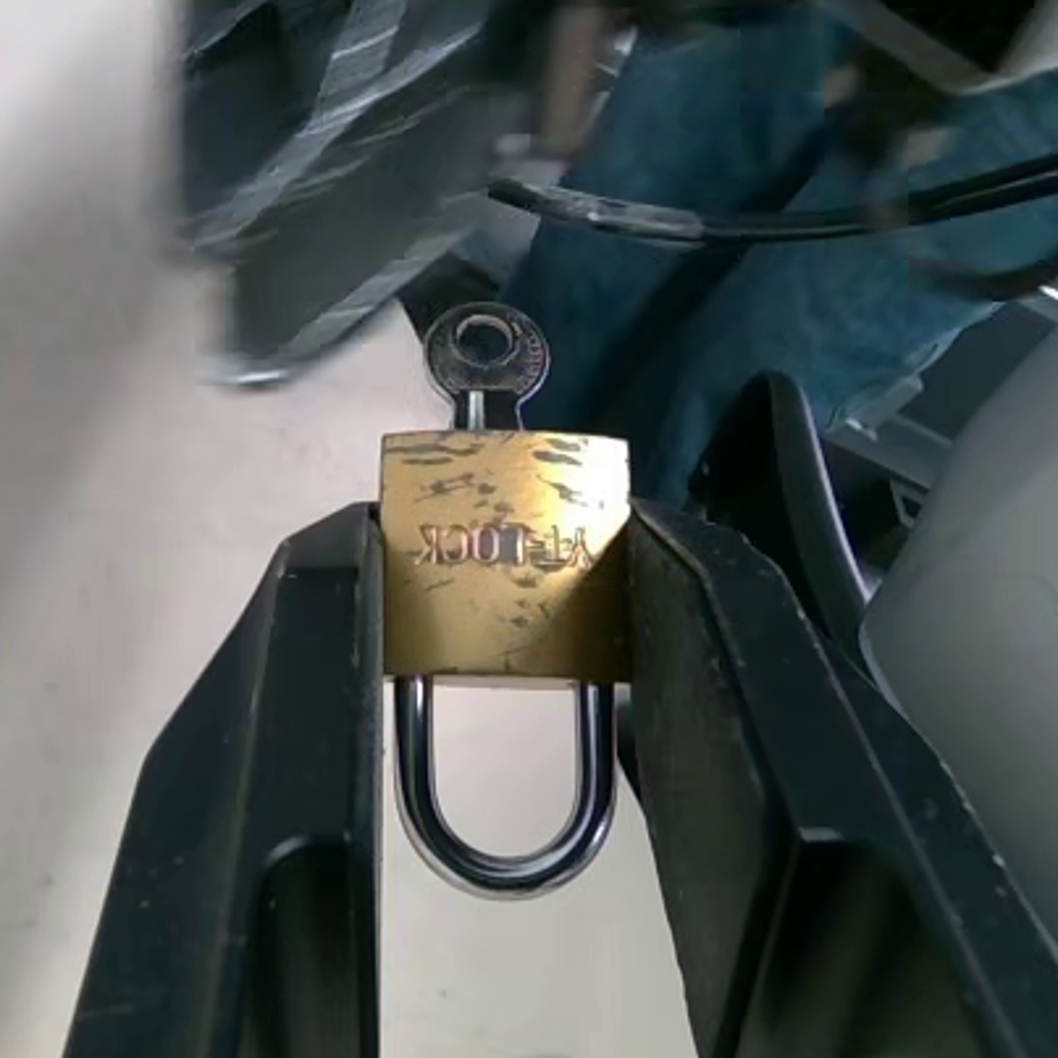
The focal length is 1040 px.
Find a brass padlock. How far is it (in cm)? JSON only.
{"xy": [500, 521], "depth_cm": 9.1}
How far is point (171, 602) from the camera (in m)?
0.232
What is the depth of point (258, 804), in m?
0.061
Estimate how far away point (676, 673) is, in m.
0.078
